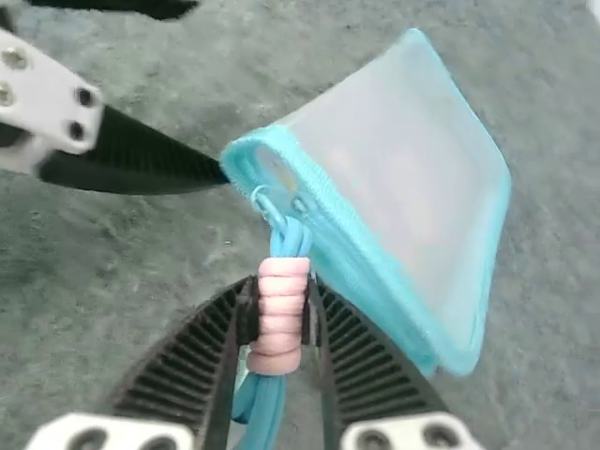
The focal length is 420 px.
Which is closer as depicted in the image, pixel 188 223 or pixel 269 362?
pixel 269 362

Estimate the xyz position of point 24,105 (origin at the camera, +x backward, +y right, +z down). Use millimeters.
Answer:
(-110, -74, -31)

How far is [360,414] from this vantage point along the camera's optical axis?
0.08 m

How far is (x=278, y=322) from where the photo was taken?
0.13 m

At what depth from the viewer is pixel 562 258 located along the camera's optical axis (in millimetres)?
321

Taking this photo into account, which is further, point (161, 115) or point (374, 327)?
point (161, 115)

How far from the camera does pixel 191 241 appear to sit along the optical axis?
255mm

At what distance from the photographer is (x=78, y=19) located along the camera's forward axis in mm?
263

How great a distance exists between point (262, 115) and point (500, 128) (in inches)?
7.45

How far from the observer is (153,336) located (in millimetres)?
240

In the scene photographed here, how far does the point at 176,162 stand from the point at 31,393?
6.26 inches

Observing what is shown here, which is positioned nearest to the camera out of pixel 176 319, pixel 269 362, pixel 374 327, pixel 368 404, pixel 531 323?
pixel 368 404

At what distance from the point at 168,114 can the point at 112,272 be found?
10.2 cm

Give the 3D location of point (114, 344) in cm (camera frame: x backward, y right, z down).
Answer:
(-23.4, -10.7, 6.6)

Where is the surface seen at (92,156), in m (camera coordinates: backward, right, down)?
(-0.131, -0.067, -0.021)

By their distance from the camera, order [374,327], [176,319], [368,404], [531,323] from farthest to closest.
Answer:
[531,323] → [176,319] → [374,327] → [368,404]

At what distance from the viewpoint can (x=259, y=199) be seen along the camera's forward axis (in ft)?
0.53

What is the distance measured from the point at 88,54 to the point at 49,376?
7.42 inches

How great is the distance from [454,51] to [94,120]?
296mm

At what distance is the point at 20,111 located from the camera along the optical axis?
109 millimetres

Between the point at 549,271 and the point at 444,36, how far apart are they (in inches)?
7.88

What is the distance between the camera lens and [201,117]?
271 mm

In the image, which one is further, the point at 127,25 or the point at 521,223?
the point at 521,223
